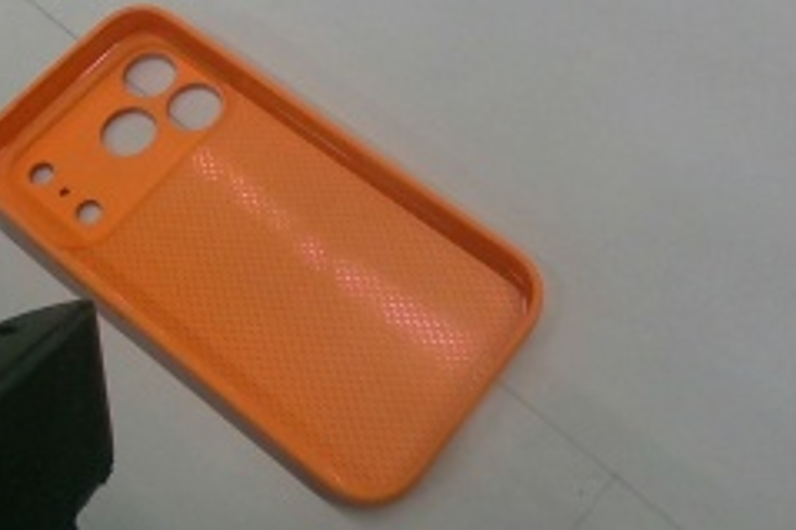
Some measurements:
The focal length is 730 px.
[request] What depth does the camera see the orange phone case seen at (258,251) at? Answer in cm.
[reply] 19.7
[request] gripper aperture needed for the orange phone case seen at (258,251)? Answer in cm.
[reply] 7.9
